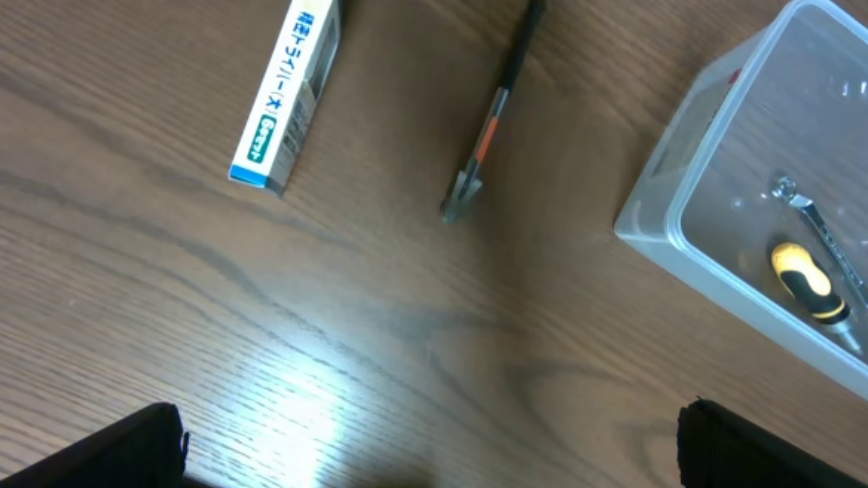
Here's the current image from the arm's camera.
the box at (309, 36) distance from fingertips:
25.4 centimeters.
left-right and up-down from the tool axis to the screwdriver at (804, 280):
Right by 29.0 centimeters, down by 11.6 centimeters.
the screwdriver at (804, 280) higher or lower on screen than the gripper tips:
Higher.
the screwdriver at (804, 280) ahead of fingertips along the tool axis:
26.5 centimeters.
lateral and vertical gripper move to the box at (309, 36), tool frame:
Left by 7.7 centimeters, up by 6.3 centimeters.
